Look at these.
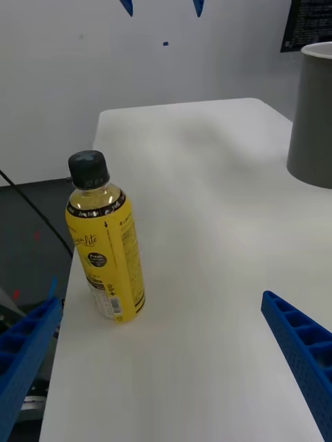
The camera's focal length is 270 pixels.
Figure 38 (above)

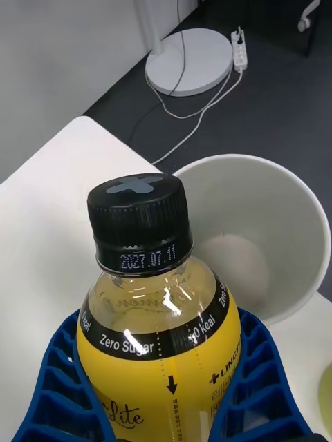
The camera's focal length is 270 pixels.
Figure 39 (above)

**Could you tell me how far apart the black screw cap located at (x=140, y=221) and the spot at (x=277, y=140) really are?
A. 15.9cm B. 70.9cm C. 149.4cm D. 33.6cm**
C.

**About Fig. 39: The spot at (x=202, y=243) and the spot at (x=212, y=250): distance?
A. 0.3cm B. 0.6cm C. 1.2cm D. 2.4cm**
D.

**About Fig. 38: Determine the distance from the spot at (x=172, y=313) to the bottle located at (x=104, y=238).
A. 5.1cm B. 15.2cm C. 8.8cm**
B.

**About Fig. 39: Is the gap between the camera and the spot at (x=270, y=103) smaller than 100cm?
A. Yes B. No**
B.

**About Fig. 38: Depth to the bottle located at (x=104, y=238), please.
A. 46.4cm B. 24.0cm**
B.

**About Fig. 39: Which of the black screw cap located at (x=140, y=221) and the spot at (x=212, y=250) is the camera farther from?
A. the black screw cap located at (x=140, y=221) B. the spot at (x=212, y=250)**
B.

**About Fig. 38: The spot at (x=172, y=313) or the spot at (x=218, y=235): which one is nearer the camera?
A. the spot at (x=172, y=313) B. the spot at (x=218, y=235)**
A.

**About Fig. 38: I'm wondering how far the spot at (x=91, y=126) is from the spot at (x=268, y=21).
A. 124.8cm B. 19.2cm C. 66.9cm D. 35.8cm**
A.

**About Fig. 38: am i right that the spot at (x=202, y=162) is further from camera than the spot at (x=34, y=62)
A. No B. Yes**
A.

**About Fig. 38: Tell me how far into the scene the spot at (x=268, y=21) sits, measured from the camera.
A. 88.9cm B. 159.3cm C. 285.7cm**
B.

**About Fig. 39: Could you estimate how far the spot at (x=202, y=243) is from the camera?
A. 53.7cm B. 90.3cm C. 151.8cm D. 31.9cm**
A.

